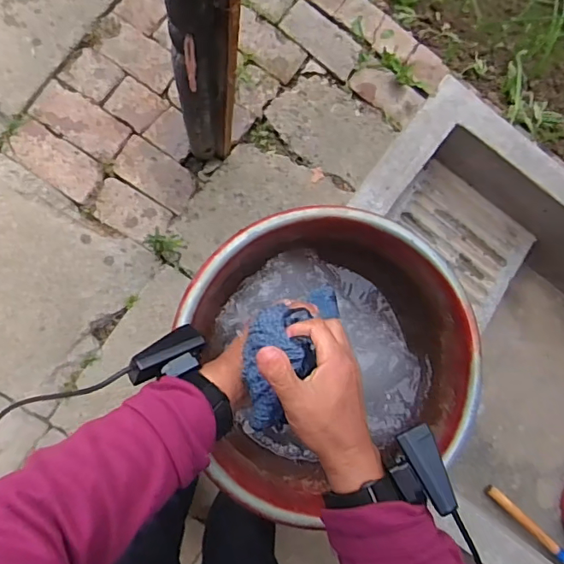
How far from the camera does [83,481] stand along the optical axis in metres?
0.341

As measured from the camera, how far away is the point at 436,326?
65.1 centimetres

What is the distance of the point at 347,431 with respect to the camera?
0.411 metres

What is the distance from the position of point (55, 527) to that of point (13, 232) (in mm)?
1081

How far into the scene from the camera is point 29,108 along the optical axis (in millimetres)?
1248

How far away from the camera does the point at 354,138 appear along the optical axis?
138.4cm

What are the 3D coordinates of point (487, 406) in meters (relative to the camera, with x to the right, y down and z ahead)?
(0.379, 0.230, 0.924)

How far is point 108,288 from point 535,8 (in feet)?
4.754

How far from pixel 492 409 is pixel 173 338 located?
70.3cm

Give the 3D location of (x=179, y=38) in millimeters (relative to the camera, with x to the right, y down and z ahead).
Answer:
(-149, -351, 722)

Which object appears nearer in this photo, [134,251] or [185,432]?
[185,432]

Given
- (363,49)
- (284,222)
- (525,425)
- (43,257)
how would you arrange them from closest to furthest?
1. (284,222)
2. (525,425)
3. (43,257)
4. (363,49)

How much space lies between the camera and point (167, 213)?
4.242 ft

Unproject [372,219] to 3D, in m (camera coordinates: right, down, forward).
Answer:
(0.108, -0.075, 0.597)

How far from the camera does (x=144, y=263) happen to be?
1272mm

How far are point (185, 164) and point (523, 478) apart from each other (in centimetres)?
104.7

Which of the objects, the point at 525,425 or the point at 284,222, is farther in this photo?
the point at 525,425

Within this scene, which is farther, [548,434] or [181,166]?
[181,166]

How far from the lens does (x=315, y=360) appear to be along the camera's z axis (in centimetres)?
43.1

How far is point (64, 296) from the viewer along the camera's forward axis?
122.9 centimetres

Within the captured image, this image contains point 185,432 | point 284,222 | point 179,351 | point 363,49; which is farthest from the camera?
point 363,49

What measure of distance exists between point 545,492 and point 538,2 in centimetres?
133.9

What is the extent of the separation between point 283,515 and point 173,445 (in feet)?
0.734
